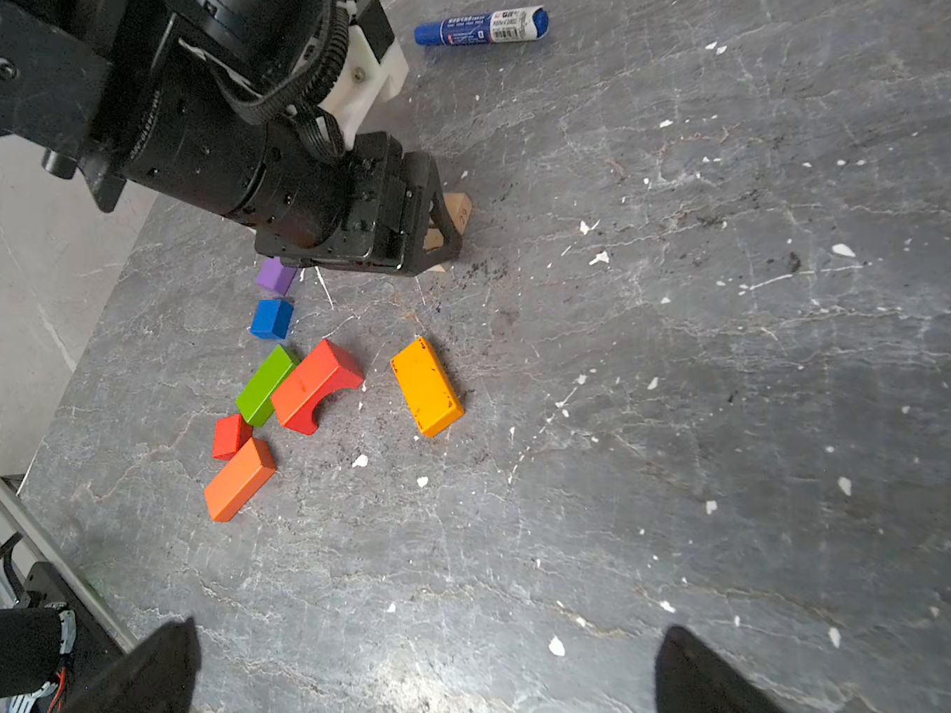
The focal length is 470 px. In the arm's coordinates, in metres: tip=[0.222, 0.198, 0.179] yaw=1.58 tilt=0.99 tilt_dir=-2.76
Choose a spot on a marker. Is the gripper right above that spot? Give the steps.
Marker: at (480, 24)
Going straight down, the gripper lands at: (588, 617)
Offset right in the image ≈ -0.018 m
Offset up in the image ≈ 0.405 m
Image right, in the arm's axes = (cos(yaw), sin(yaw)) = (cos(1.58), sin(1.58)) = (-0.009, 1.000)
Image up, in the arm's axes = (-sin(yaw), cos(yaw)) = (-1.000, -0.009)
Move = offset right × image right + offset up × image up = -0.018 × (-0.009, 1.000) + 0.405 × (-1.000, -0.009) = (-0.405, -0.022) m
New position = tip + move = (0.222, 0.198) + (-0.405, -0.022) = (-0.183, 0.176) m
Length of the move = √((-0.405)² + (-0.022)²) = 0.406 m
Lined up (within 0.02 m)? 0.406 ≥ 0.02, so no
